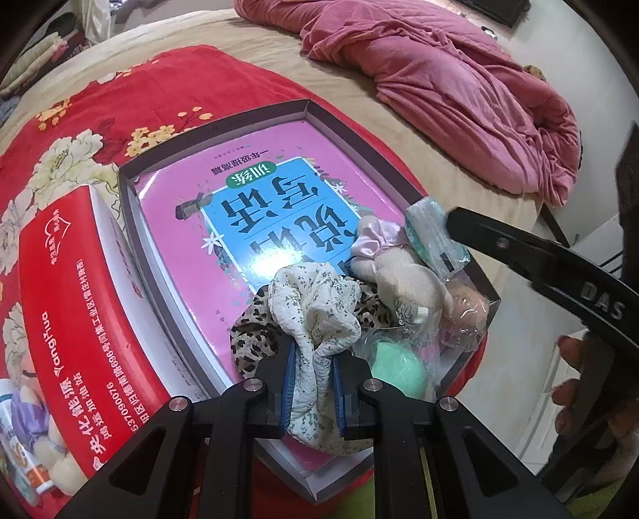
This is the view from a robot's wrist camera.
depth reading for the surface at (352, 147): 0.236 meters
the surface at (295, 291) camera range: 0.118 meters
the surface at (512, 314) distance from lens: 0.846 meters
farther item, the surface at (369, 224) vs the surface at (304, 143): the surface at (304, 143)
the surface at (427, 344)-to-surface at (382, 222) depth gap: 0.052 meters
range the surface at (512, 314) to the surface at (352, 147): 1.101 meters
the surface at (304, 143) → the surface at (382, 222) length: 0.132 meters
